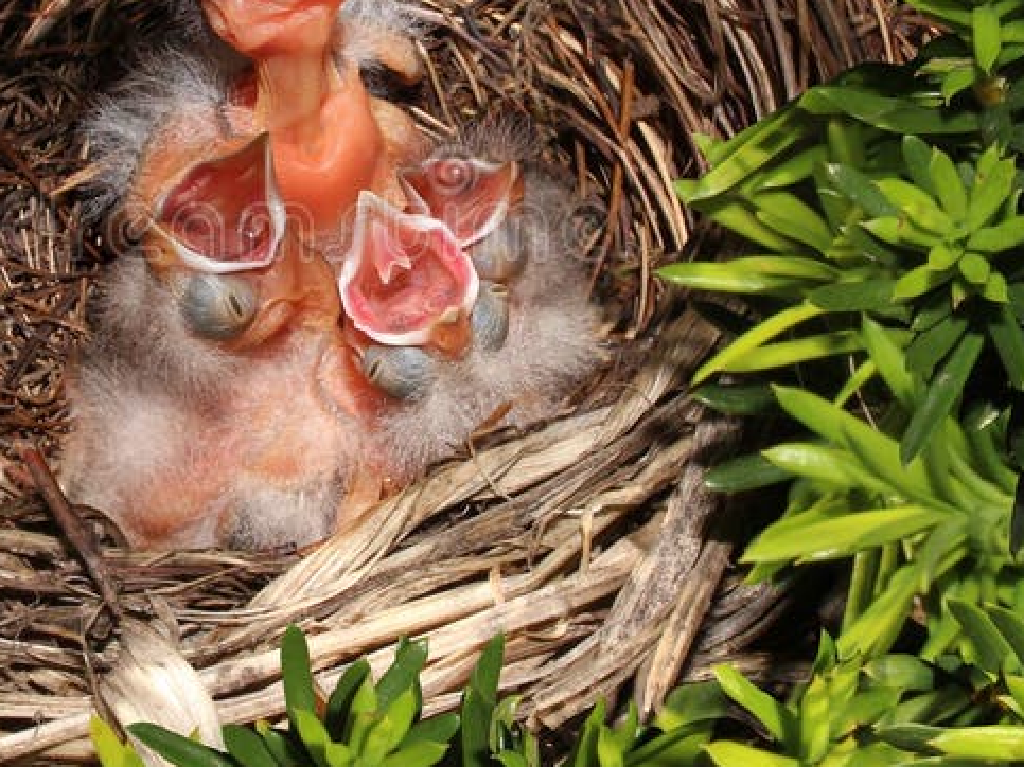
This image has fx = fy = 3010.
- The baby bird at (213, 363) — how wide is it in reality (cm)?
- Approx. 2.9 cm
